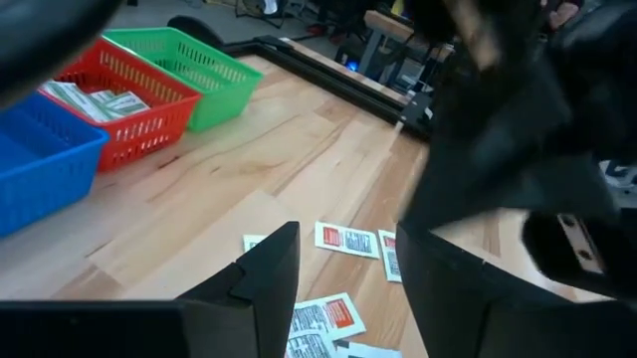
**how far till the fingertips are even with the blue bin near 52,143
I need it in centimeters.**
14.3 cm

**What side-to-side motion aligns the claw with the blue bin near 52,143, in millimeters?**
217 mm to the left

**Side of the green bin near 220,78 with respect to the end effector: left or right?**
left

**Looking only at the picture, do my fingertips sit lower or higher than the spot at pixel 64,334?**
higher

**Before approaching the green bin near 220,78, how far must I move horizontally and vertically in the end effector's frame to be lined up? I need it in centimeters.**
14.2 cm to the left and 4.0 cm up

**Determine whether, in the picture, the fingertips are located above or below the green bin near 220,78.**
below

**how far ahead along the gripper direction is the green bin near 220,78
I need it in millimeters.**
344 mm

